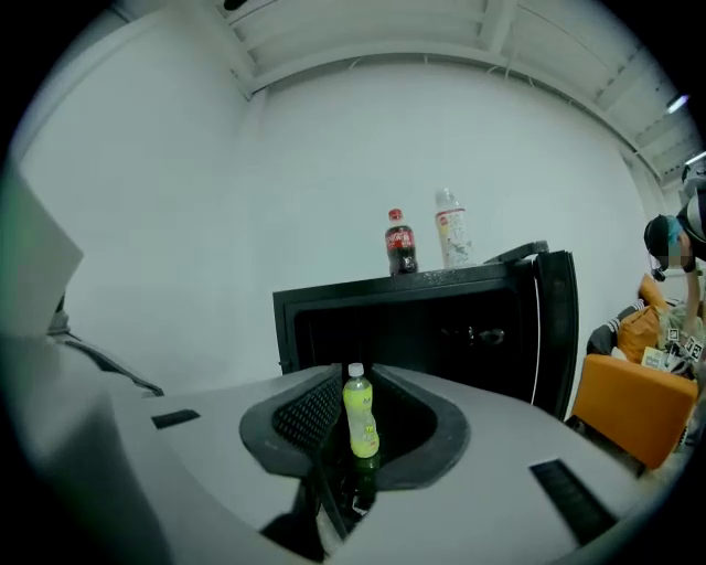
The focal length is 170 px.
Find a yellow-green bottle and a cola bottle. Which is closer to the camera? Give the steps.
Yellow-green bottle: pixel (359, 388), depth ≈ 29.2 cm
Cola bottle: pixel (398, 238), depth ≈ 32.2 cm
Comparison: 29.2 < 32.2
Closer to the camera: yellow-green bottle
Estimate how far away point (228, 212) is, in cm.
74.1
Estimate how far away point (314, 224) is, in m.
0.672
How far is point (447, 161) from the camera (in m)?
0.592
